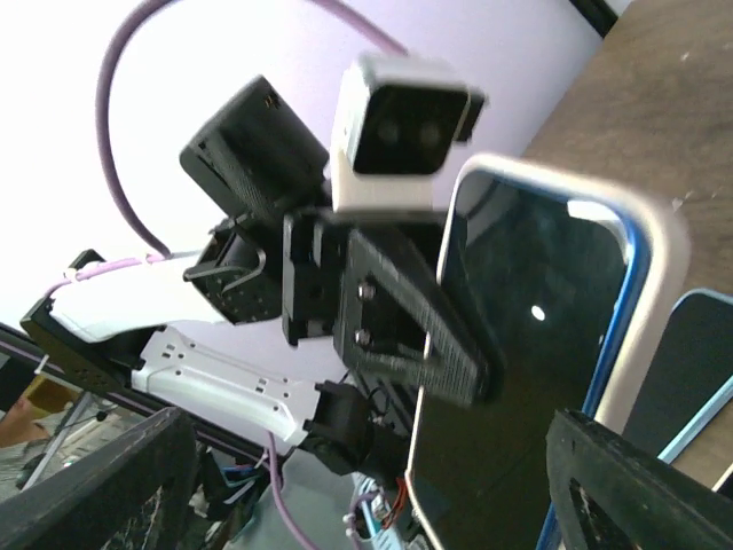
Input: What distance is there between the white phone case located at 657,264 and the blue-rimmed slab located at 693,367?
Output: 313 millimeters
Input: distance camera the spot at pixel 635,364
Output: 98 millimeters
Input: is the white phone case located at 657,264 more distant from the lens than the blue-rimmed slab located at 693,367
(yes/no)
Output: no
